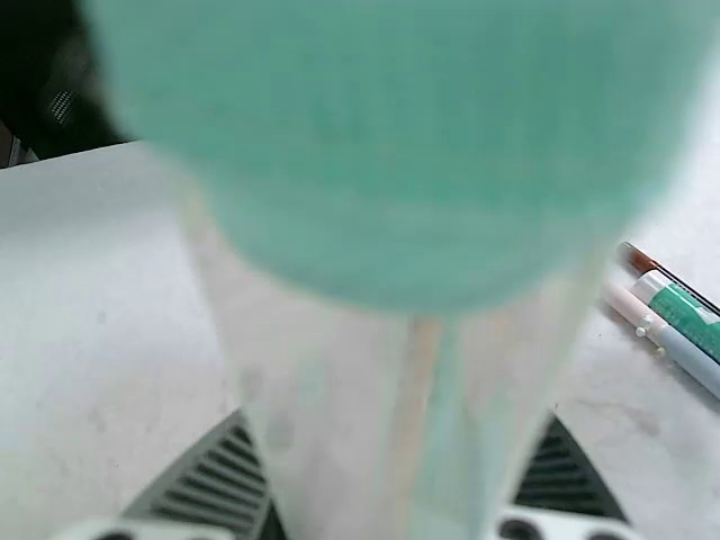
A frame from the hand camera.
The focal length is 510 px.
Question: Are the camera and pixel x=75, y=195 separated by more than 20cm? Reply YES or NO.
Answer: YES

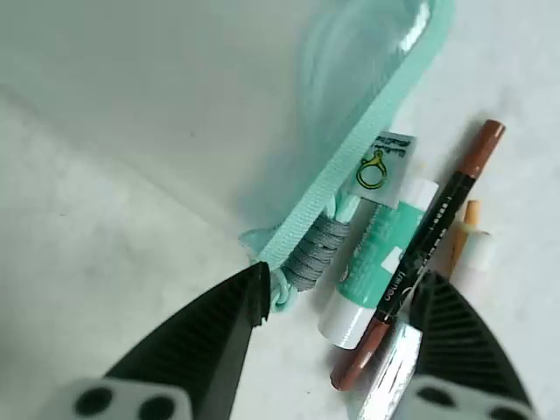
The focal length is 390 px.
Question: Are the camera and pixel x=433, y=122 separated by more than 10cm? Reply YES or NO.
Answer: YES

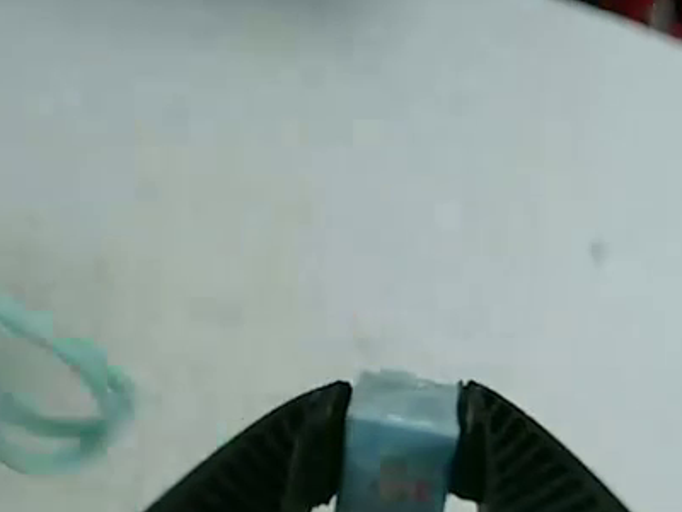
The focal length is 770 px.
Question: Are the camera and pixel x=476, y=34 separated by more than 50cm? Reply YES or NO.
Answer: NO

